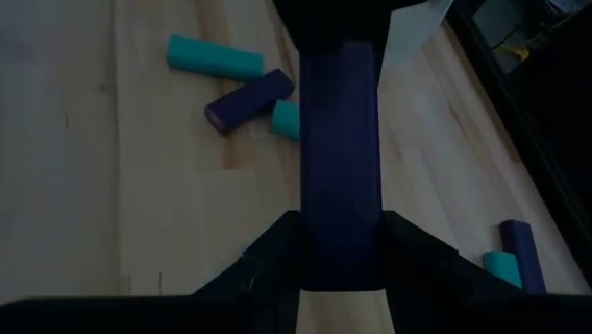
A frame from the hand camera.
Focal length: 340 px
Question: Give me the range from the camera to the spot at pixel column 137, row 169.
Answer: 9.1 in.

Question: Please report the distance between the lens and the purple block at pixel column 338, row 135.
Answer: 4.0 in.

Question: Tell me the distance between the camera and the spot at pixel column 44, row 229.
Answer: 7.9 in.

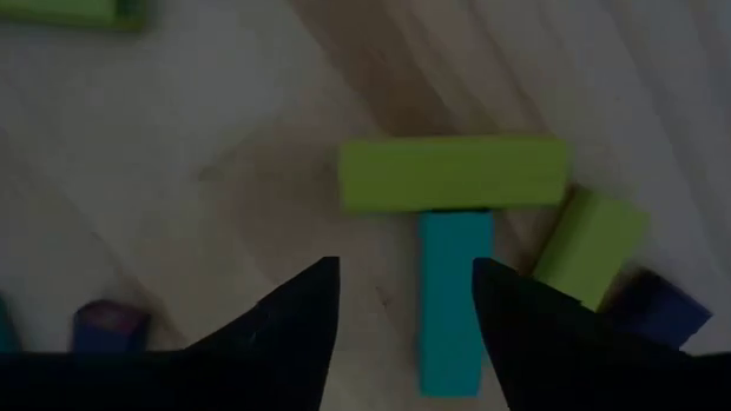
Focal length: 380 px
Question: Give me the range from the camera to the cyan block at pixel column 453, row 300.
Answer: 5.4 in.

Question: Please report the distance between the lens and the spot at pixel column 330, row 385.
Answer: 6.5 in.

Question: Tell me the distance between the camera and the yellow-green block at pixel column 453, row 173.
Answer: 4.9 in.

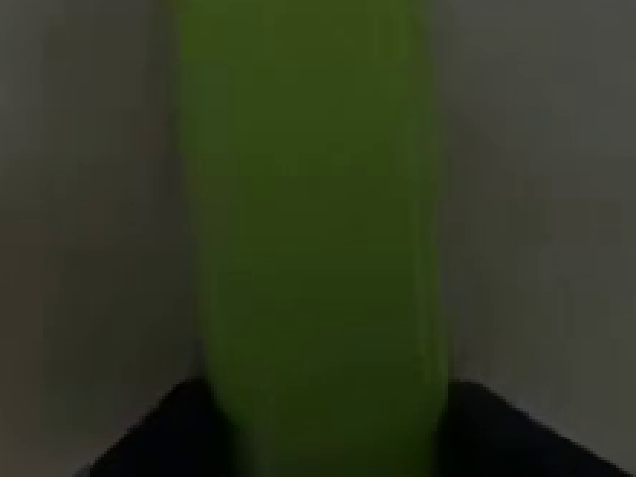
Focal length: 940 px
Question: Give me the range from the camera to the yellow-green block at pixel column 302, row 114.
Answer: 3.6 in.

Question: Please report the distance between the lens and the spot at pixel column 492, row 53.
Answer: 4.0 in.

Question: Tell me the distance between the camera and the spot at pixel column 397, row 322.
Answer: 3.7 in.

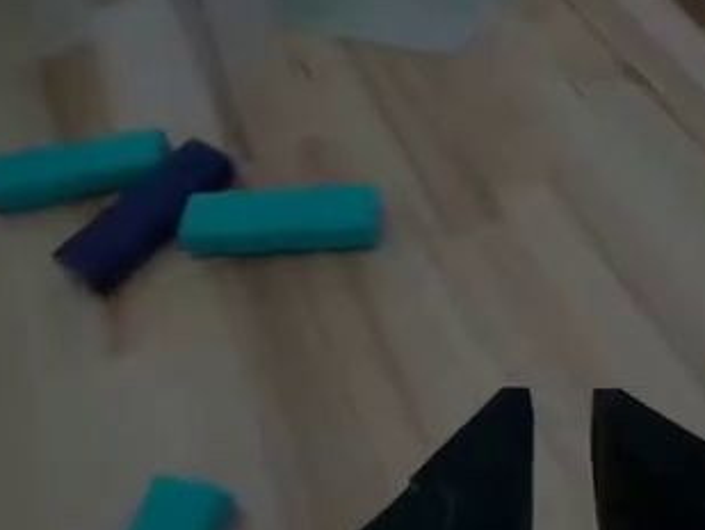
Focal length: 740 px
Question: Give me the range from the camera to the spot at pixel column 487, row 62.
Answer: 13.9 in.

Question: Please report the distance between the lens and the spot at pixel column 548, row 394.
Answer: 9.5 in.

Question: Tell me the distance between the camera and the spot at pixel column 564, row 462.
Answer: 8.9 in.

